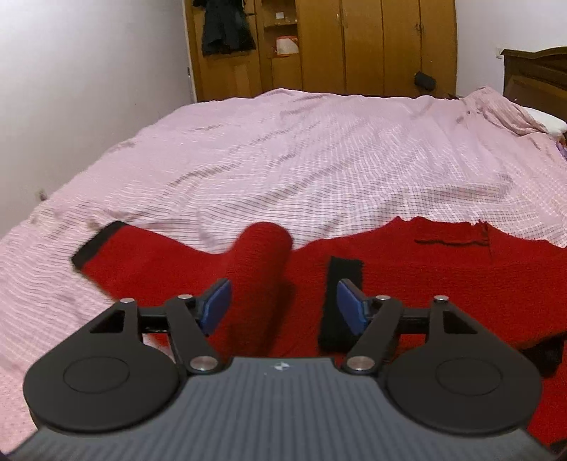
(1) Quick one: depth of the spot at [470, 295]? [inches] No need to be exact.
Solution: 9in
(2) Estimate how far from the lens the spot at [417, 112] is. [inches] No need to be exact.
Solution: 35in
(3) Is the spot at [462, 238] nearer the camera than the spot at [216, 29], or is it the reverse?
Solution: The spot at [462, 238]
